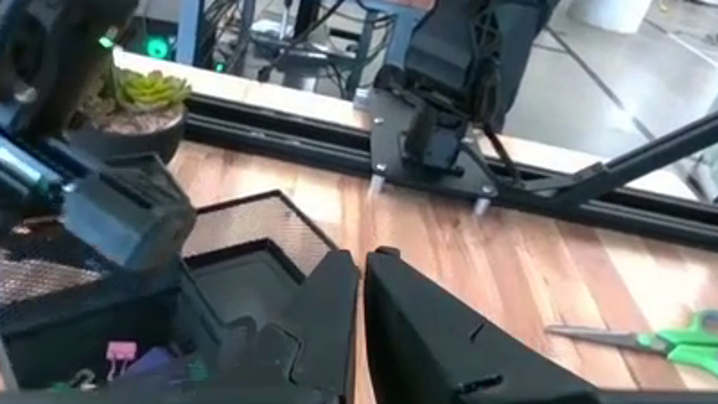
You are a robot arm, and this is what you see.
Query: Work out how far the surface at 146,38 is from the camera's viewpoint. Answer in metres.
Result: Estimated at 1.836m.
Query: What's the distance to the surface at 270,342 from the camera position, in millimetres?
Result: 70mm from the camera.
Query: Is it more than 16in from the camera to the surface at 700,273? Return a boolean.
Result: True
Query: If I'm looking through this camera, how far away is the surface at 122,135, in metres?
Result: Depth: 0.434m.
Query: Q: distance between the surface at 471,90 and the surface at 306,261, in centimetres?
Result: They're about 22.8cm apart.
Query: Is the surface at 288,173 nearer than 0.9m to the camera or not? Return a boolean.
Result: True
